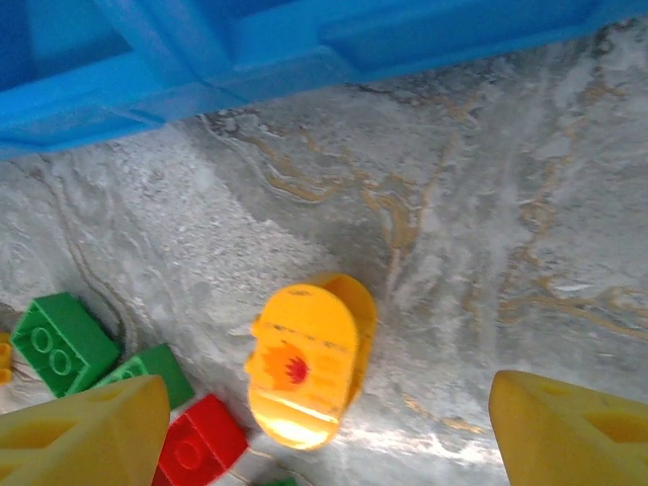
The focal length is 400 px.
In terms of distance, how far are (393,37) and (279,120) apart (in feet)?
0.241

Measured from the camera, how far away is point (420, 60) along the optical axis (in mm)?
127

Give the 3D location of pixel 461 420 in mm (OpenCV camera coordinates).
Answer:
(54, 71, 157)

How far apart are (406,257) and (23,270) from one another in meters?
0.226

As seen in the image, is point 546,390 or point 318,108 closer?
point 546,390

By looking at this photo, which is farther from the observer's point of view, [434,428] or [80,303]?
[80,303]

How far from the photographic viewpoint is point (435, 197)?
153 millimetres

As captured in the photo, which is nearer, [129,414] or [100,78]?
[129,414]

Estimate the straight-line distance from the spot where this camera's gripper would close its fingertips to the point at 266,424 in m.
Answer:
0.068

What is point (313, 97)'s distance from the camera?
0.166 metres

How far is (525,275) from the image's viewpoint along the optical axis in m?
0.145

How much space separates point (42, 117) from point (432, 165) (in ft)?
0.492

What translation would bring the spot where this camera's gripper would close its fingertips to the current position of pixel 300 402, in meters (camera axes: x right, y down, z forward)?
(-0.010, 0.022, 0.049)

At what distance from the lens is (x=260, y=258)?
0.593ft

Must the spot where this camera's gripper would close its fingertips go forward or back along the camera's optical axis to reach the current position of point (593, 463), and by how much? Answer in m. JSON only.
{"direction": "back", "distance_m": 0.034}

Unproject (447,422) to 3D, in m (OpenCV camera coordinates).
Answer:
(0.049, 0.072, 0.159)

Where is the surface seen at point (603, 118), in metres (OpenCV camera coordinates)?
(0.095, -0.042, 0.133)

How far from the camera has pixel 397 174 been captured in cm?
15.7

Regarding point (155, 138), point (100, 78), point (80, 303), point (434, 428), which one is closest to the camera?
point (100, 78)

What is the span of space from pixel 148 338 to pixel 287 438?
102 mm

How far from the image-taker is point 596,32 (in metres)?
0.132

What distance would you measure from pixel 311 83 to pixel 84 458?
0.121 metres

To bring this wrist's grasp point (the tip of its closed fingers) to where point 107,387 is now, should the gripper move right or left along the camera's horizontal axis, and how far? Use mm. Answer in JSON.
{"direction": "left", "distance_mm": 48}

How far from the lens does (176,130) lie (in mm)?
190

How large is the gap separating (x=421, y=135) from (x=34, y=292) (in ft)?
0.772

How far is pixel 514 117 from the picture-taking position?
0.465 feet

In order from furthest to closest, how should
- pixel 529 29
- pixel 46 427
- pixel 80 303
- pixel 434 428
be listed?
pixel 80 303
pixel 434 428
pixel 529 29
pixel 46 427
